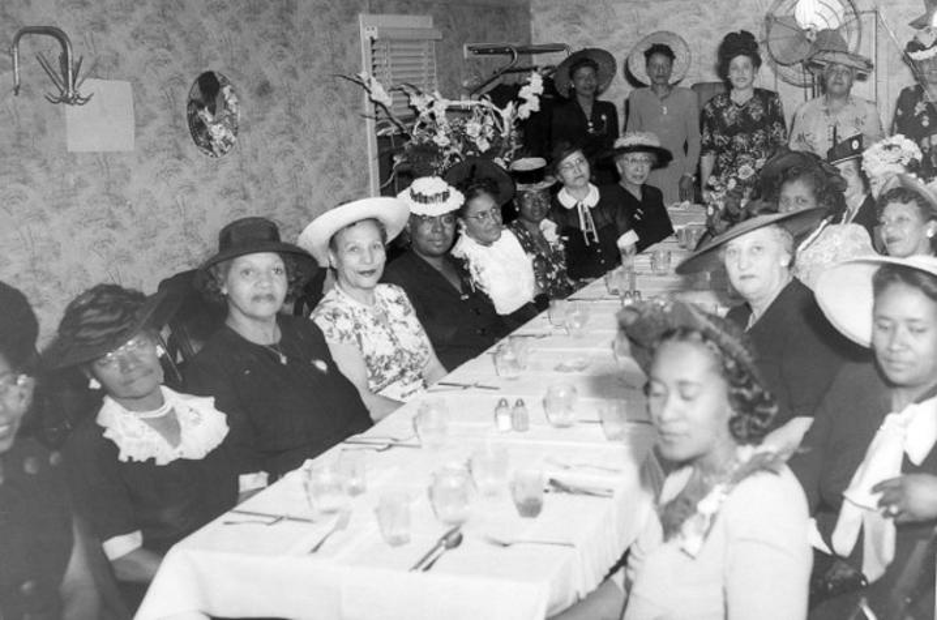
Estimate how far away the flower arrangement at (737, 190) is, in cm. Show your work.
Edges: (743, 154), (714, 234)
Real size ≈ 38.3 cm
Size in pixels = √((743 − 714)² + (234 − 154)²) = 85 px
Focal length ≈ 1040 px
Depth = focal length × real size / size in pixels = 1040 × 38.3 / 85 = 468.6 cm
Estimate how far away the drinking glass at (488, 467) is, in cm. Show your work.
Edges: (488, 444), (488, 496)
Real size ≈ 11.3 cm
Size in pixels = 496 − 444 = 52 px
Depth = focal length × real size / size in pixels = 1040 × 11.3 / 52 = 226.0 cm
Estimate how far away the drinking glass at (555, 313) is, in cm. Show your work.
Edges: (557, 299), (557, 327)
Real size ≈ 10.6 cm
Size in pixels = 327 − 299 = 28 px
Depth = focal length × real size / size in pixels = 1040 × 10.6 / 28 = 393.7 cm
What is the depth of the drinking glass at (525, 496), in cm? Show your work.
Edges: (527, 468), (527, 518)
Real size ≈ 10.1 cm
Size in pixels = 518 − 468 = 50 px
Depth = focal length × real size / size in pixels = 1040 × 10.1 / 50 = 210.1 cm
